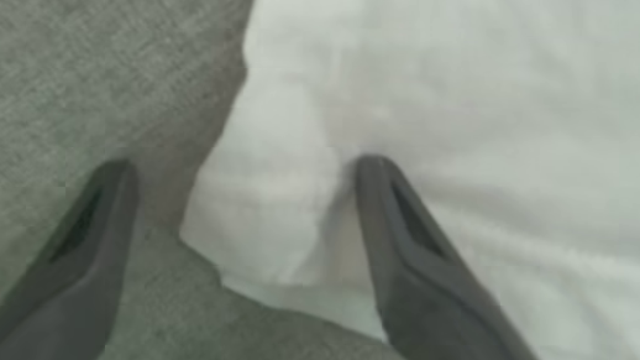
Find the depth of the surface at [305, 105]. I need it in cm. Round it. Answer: About 9 cm.
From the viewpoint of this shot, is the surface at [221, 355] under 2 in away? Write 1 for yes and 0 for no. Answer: 0
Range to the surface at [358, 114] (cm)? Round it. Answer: About 10 cm.
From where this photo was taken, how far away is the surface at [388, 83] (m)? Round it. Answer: About 0.10 m.
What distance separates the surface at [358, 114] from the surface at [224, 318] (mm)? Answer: About 39 mm.
